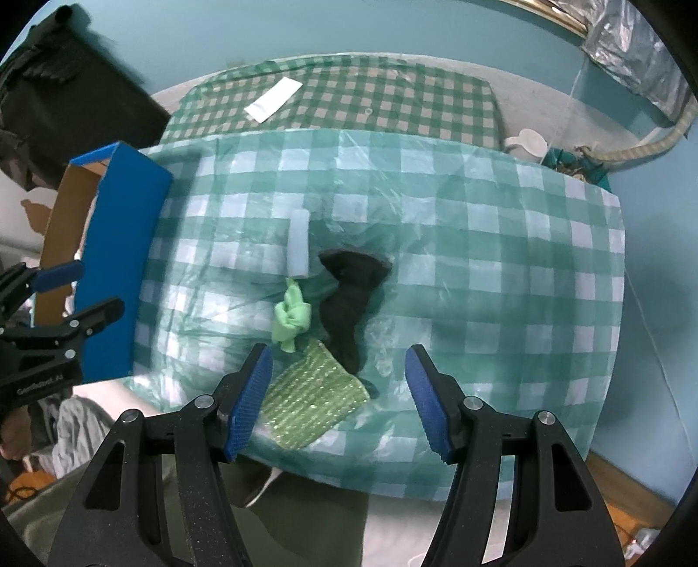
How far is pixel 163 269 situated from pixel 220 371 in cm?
15.5

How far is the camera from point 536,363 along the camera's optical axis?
20.9 centimetres

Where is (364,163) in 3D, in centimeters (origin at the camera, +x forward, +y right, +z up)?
(26.8, 2.8, 12.7)

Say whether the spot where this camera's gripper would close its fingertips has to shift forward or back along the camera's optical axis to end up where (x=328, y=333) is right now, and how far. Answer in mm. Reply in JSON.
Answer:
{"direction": "forward", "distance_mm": 106}

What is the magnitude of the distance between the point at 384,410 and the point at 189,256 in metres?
0.28

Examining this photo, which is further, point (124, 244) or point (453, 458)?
point (124, 244)

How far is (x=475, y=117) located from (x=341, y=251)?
0.67 meters

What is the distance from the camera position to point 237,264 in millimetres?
279

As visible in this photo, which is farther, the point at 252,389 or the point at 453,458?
the point at 252,389

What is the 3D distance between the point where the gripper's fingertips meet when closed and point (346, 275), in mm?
109

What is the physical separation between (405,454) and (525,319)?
178 mm

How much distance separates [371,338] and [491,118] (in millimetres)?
718

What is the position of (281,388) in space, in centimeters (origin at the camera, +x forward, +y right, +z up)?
(24.1, -5.4, -10.2)

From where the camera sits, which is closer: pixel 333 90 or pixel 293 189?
pixel 293 189

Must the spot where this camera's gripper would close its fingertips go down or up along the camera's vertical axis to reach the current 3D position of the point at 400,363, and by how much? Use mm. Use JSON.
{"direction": "down", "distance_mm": 38}

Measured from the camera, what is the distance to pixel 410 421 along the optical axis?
226 millimetres

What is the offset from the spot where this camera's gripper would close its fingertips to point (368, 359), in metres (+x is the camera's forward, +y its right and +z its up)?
(0.112, 0.027, -0.035)

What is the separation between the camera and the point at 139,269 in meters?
0.30

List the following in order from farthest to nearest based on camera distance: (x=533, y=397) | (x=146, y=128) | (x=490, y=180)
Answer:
(x=146, y=128) > (x=490, y=180) > (x=533, y=397)

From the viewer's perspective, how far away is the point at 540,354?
0.21m

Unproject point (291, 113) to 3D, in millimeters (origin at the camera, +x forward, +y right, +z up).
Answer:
(672, -136, 495)

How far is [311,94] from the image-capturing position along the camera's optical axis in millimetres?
667

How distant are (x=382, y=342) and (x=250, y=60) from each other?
3.326 ft

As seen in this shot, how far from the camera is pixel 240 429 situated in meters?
0.07

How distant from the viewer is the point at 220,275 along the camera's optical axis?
0.923ft

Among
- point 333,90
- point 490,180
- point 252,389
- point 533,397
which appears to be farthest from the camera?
point 333,90

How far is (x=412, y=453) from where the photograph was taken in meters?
0.22
